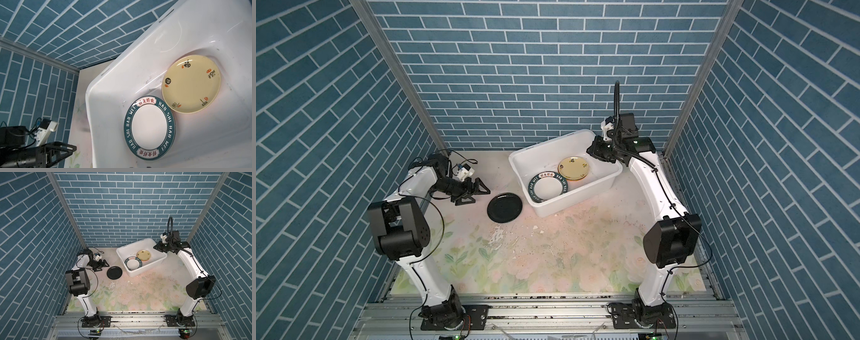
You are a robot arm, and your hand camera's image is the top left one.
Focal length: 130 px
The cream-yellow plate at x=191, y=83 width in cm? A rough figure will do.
Something like 15 centimetres.
